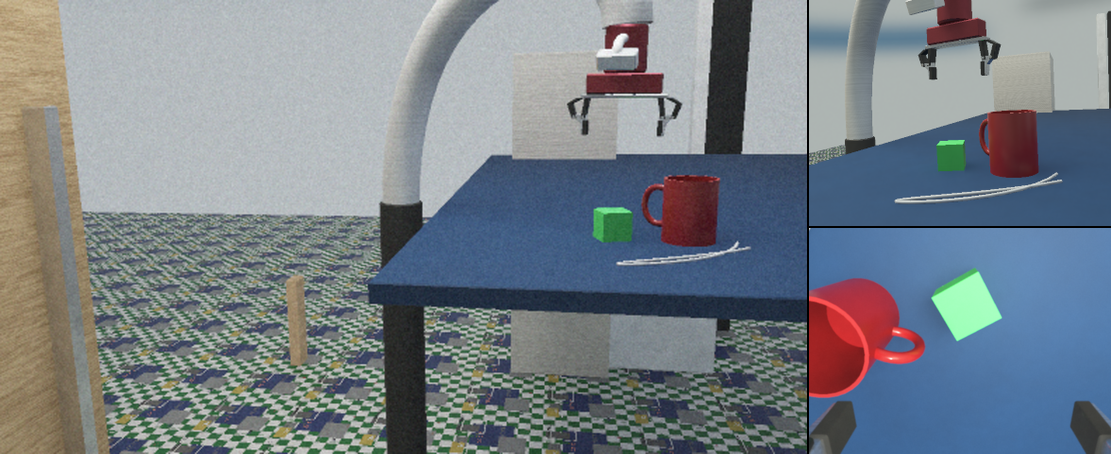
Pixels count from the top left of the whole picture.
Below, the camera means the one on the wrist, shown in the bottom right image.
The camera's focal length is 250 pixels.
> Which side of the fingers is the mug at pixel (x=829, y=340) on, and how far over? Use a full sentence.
The sideways correction needed to align the end effector with the mug at pixel (x=829, y=340) is 14.2 centimetres to the left.
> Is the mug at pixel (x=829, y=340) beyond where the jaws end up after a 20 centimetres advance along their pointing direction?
Nope.
